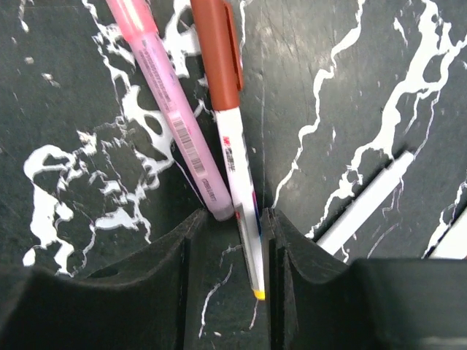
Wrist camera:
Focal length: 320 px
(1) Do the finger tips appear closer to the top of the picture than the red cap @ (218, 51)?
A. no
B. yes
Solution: A
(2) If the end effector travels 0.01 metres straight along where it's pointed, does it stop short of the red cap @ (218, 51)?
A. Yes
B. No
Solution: A
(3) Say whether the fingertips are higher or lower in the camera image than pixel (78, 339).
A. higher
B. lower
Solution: A
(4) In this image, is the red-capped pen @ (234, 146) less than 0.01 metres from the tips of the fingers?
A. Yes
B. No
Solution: B
